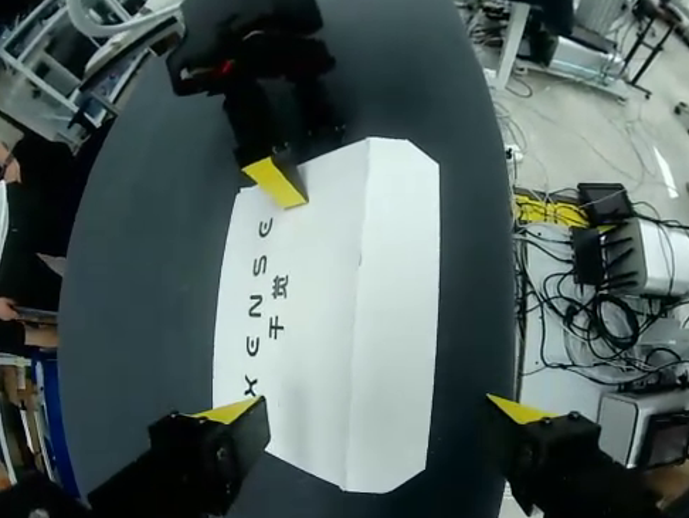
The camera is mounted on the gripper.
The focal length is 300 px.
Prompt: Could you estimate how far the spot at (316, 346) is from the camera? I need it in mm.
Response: 145 millimeters

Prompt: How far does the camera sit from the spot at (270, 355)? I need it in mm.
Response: 166 millimeters

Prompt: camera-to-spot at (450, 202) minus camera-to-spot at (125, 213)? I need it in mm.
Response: -105 millimeters

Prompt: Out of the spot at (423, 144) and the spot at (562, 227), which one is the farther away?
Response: the spot at (562, 227)

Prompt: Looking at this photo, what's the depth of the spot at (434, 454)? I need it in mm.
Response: 194 millimeters

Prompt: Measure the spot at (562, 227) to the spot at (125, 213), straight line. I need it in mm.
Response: 1169 millimeters

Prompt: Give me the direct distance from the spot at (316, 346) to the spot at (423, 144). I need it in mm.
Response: 220 millimeters

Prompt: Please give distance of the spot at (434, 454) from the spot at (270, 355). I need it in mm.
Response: 155 millimeters

